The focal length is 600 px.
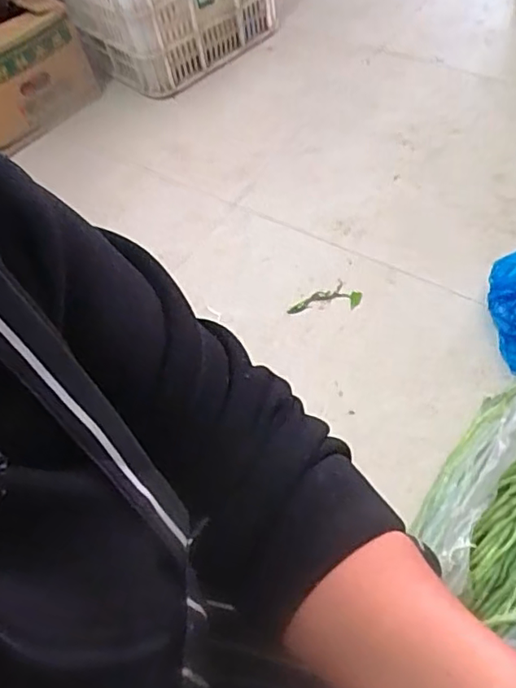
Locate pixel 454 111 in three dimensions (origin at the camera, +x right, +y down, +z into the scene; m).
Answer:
(0.438, -0.519, 1.285)

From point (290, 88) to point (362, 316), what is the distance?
716mm

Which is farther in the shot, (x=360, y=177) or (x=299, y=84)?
(x=299, y=84)

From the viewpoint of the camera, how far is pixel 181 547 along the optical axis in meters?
0.269

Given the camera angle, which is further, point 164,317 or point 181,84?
point 181,84

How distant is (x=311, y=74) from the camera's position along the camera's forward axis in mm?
1443

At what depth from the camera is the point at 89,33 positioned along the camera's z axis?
147.4 centimetres

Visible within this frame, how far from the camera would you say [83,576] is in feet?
0.722

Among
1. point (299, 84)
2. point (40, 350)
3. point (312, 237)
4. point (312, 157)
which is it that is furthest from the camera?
point (299, 84)

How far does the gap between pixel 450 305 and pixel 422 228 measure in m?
0.198

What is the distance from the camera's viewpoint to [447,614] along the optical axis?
262 mm

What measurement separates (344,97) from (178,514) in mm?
1258

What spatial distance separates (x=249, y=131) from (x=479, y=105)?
0.535 meters

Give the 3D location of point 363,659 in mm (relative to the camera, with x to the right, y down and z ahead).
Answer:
(47, 139, 263)

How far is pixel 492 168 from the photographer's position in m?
1.180

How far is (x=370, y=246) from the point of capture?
110.6cm

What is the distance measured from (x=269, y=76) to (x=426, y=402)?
3.182 feet

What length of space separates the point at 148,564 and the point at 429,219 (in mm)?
1021

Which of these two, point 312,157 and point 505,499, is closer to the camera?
point 505,499

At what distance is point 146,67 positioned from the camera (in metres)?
1.409

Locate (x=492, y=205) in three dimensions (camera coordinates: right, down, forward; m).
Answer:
(0.465, -0.274, 1.138)

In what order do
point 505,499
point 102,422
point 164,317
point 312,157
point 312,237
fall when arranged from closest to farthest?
point 102,422
point 164,317
point 505,499
point 312,237
point 312,157

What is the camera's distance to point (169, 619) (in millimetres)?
254
